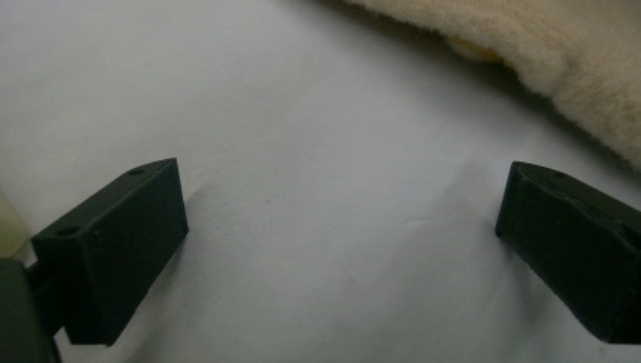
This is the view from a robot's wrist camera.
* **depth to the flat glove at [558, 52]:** 4.1 in
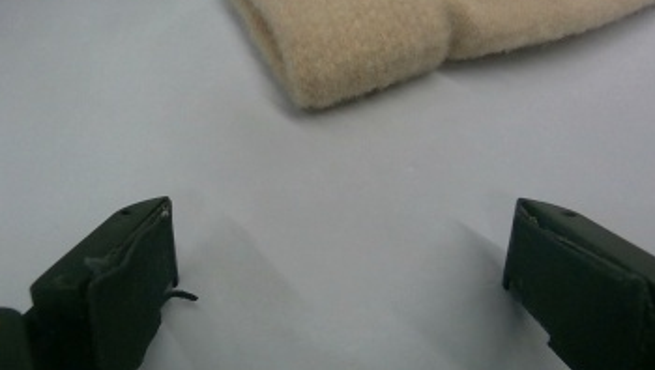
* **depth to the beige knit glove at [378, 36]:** 4.7 in
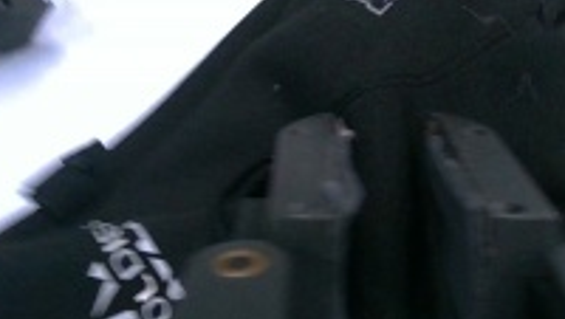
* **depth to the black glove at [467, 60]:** 4.4 in
